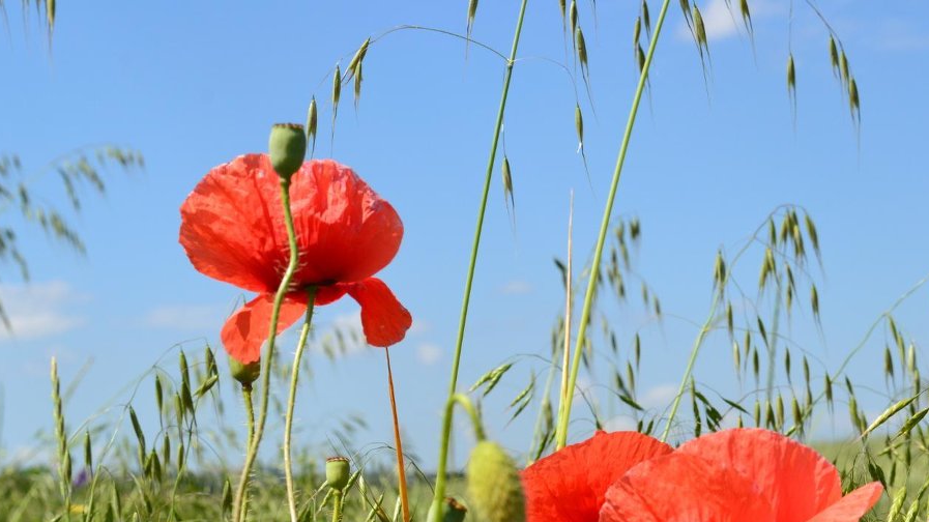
How far does the camera sit from the red poppy flower near <735, 511> (millimetres)?
around 500 mm

